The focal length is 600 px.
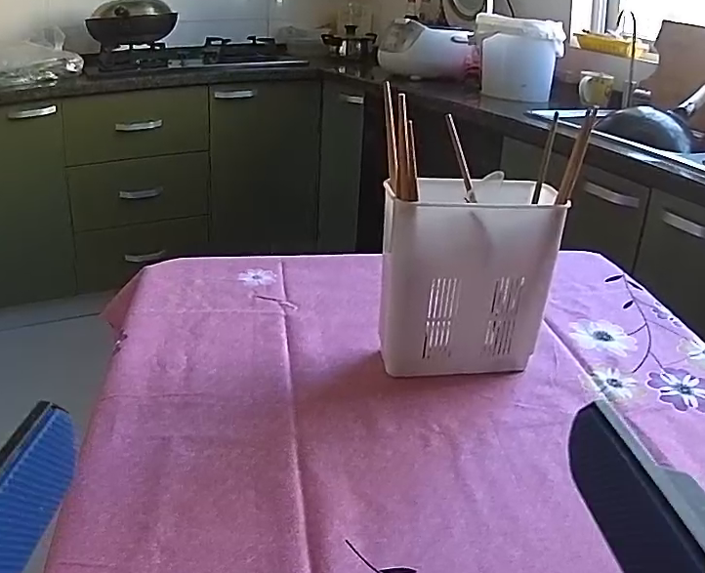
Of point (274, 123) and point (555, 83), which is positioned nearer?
point (555, 83)

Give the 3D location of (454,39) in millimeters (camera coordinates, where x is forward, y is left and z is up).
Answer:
(1662, -310, 727)

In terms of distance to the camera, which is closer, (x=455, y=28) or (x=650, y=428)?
(x=650, y=428)

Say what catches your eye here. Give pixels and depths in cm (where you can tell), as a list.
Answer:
- white spoon (489, 189)
- white plastic utensil holder (470, 282): 47.4 cm
- pink flowered cloth (328, 531): 35.6 cm

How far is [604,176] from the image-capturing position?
1054 mm

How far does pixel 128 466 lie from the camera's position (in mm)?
391

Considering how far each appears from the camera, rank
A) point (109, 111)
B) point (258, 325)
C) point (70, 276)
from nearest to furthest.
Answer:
point (258, 325) < point (109, 111) < point (70, 276)

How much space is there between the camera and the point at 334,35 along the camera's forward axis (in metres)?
2.181

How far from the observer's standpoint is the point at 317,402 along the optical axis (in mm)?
477

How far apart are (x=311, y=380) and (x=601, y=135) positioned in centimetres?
90.3

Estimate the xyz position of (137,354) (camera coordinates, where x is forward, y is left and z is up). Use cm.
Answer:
(51.6, 19.3, -6.4)

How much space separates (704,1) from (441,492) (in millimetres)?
1657

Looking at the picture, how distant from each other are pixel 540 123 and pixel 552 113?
14.6 cm

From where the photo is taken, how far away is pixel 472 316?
490mm

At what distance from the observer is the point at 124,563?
0.314 meters

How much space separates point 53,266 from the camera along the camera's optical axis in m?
1.803

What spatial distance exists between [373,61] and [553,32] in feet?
2.720

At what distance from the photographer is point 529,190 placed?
0.504 meters
